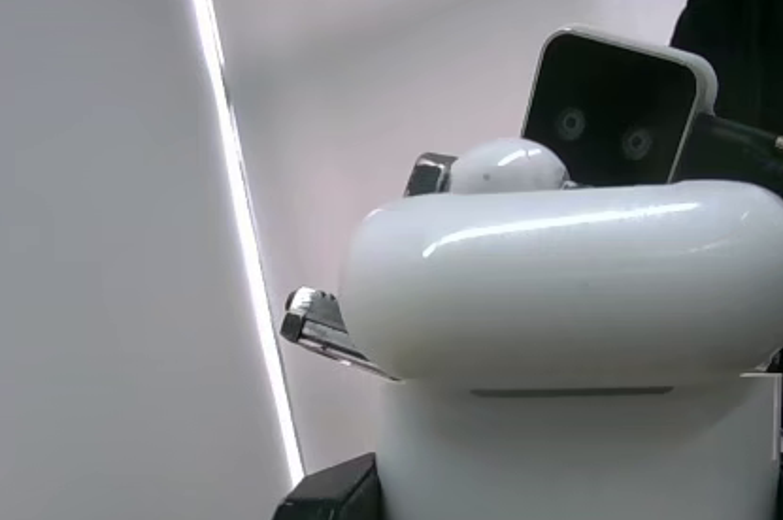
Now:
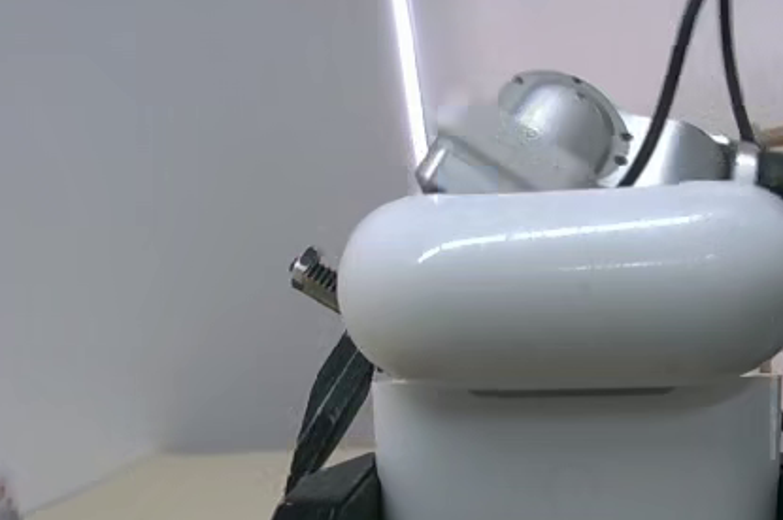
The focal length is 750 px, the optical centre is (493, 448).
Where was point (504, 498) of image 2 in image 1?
moved
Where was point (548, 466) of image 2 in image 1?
moved
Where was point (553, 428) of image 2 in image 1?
moved
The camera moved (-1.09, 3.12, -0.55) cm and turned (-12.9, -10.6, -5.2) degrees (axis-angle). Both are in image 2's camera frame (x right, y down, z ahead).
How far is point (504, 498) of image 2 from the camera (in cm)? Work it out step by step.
Match in image 1: it moved, so can't triangulate
Depth ~ 8.9 cm
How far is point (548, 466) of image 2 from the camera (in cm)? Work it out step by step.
Match in image 1: it moved, so can't triangulate
Depth ~ 8.8 cm
